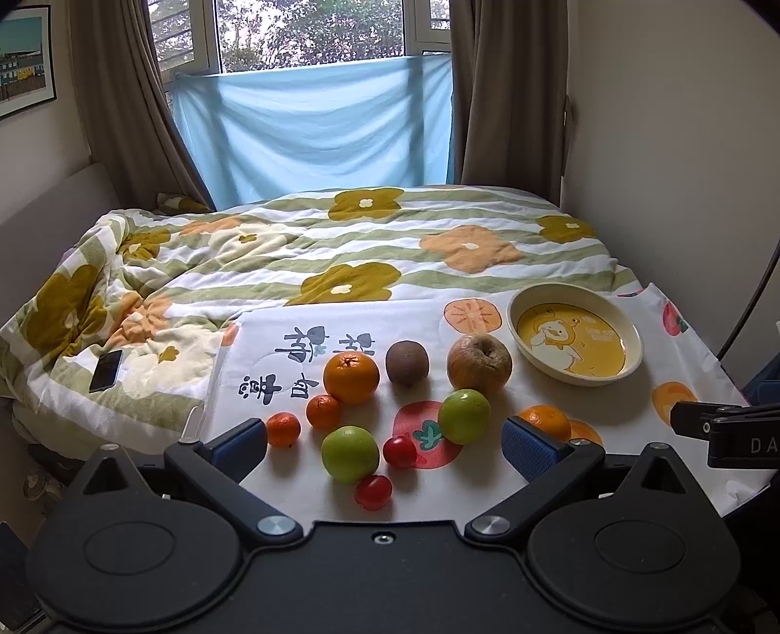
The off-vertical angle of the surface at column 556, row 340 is 89 degrees.
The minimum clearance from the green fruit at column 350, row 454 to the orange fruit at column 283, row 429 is 4.6 centimetres.
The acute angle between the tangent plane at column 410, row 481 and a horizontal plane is 0 degrees.
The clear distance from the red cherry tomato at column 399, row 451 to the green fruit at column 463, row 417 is 3.1 centimetres.
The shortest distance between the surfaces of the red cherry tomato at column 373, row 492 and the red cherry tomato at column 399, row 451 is 1.8 centimetres.
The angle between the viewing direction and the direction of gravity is 51 degrees.
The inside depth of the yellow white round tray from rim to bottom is 2.9 centimetres.
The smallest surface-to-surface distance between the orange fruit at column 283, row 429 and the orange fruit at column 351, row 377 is 4.4 centimetres.
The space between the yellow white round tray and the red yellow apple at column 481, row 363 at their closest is 3.7 centimetres.
